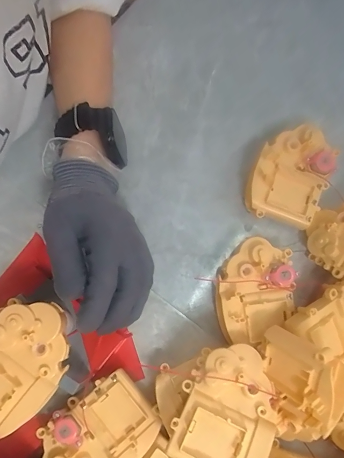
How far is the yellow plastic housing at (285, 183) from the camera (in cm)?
31.9
